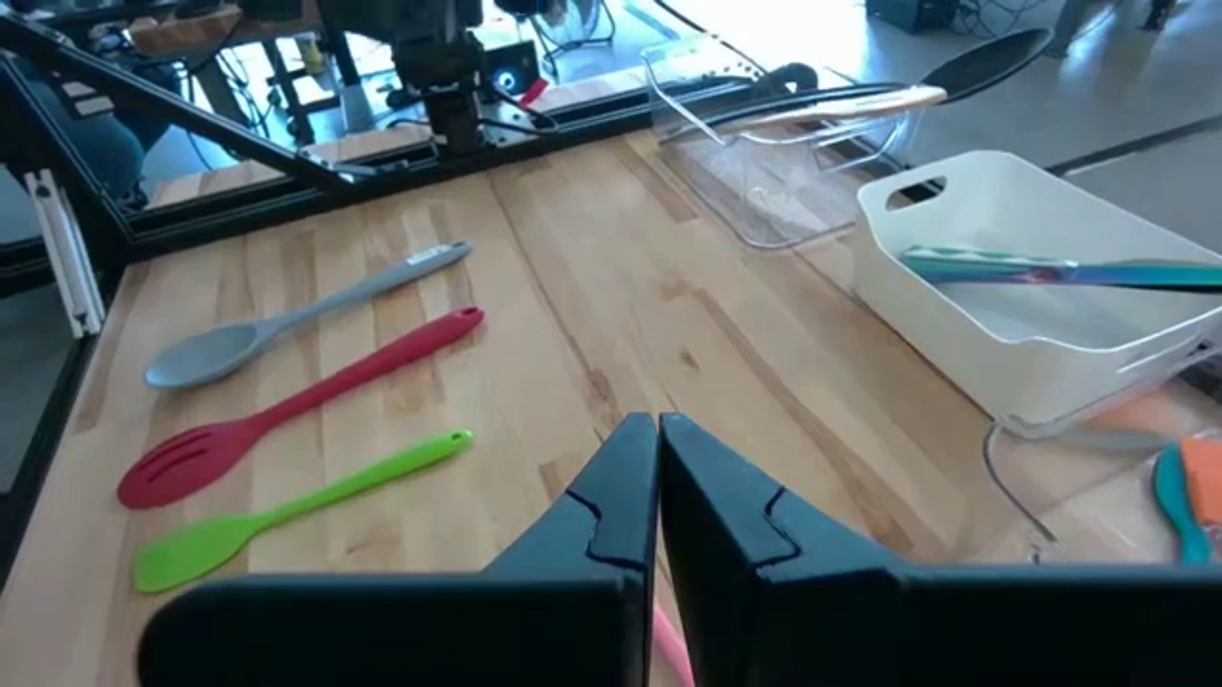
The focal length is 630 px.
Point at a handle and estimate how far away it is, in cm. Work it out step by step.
Location: (430, 451)
Opposite edges: (258, 525), (472, 434)
Apparent size = sqrt((472 - 258)**2 + (525 - 434)**2) = 233 px
True size ~ 14.0 cm
Distance from the camera = focal length * true size / apparent size = 630 * 14.0 / 233 = 37.9 cm
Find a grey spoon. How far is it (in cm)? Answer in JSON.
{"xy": [210, 353], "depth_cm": 49.7}
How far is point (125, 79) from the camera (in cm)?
53.7
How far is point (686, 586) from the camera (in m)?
0.087
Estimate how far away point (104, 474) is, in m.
0.423
